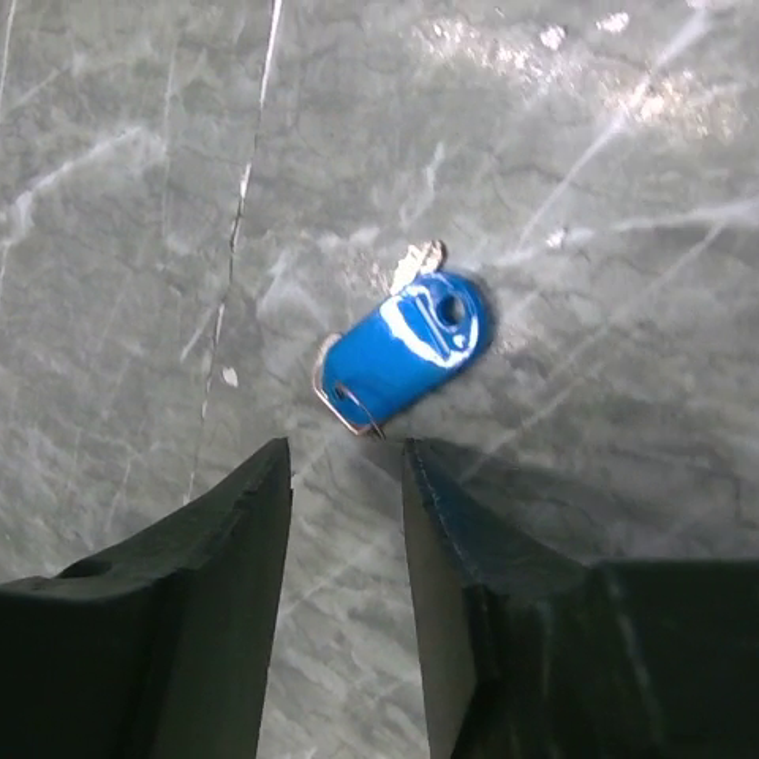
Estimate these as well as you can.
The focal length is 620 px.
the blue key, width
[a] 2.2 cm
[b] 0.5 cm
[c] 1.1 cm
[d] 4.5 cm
a
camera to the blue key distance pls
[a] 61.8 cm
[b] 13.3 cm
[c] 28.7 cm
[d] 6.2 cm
b
